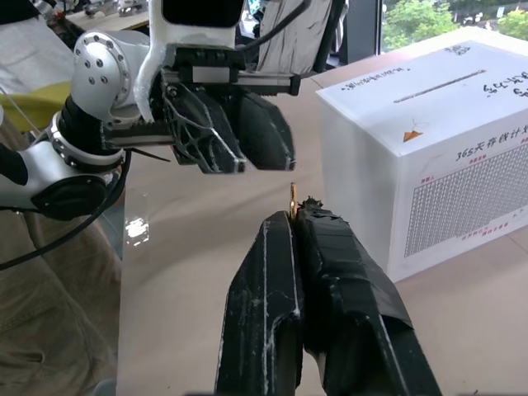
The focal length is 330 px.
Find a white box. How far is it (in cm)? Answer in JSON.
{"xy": [426, 198], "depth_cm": 24.0}
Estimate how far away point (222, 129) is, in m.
0.131
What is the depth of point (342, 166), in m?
0.300
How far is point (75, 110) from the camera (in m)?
0.273
